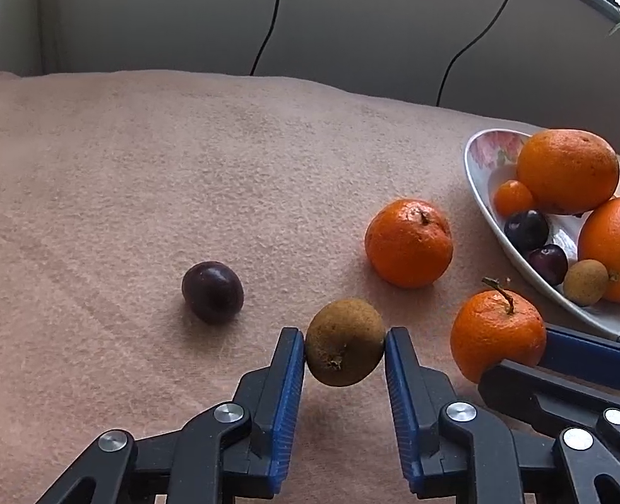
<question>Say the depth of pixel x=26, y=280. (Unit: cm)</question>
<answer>About 13.4 centimeters.</answer>
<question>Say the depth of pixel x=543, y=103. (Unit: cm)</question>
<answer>About 50.0 centimeters.</answer>
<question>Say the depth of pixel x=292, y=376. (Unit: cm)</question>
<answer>About 9.9 centimeters.</answer>
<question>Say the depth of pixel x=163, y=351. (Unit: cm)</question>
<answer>About 13.4 centimeters.</answer>
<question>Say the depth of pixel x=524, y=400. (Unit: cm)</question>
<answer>About 10.6 centimeters.</answer>
